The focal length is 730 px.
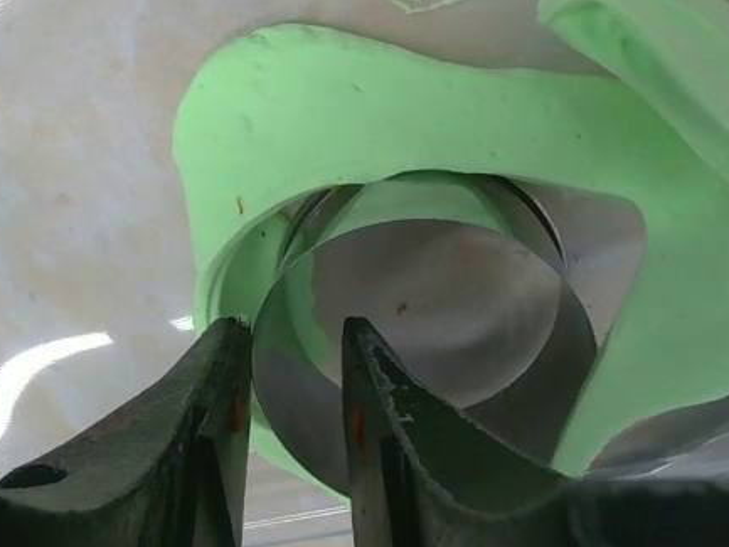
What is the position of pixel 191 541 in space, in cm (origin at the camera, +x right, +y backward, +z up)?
(-1.8, -7.4, -2.7)

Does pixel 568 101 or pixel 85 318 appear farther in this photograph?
pixel 85 318

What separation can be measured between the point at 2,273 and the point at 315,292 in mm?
86

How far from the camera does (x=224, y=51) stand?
151 millimetres

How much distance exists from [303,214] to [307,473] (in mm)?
57

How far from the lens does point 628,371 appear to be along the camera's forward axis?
131mm

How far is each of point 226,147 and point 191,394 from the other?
0.067 metres

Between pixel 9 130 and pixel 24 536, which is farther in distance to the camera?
pixel 9 130

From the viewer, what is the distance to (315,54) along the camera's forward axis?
0.147 meters

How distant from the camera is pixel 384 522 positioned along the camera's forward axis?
72 millimetres

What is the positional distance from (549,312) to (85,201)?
116mm

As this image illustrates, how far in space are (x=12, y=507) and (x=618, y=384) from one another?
0.112m

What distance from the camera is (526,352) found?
0.595ft

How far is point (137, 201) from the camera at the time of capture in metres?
0.175

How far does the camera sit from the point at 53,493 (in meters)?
0.062

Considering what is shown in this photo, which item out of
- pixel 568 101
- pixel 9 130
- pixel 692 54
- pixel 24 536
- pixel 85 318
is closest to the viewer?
pixel 24 536

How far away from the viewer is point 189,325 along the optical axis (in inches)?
7.48

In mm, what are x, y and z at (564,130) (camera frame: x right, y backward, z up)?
(38, -142, 28)

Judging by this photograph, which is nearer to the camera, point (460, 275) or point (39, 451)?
point (460, 275)

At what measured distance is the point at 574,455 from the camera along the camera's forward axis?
135mm

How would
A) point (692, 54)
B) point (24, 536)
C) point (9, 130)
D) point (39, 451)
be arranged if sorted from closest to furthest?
point (24, 536) → point (692, 54) → point (9, 130) → point (39, 451)

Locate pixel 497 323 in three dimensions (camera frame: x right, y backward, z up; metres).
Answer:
(0.032, -0.180, -0.012)

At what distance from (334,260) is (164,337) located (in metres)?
0.053
